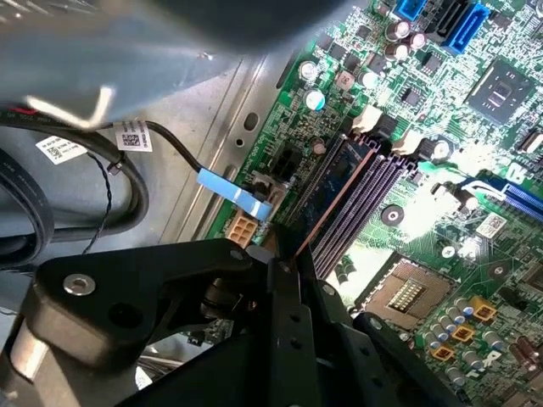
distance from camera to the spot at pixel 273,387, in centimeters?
6.0 centimeters

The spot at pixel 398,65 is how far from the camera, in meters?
0.144 meters

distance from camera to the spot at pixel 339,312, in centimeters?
10.0 centimeters

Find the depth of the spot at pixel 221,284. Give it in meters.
0.095 meters

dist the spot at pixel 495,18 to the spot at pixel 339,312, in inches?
5.3 inches

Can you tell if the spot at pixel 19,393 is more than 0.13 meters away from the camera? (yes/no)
no

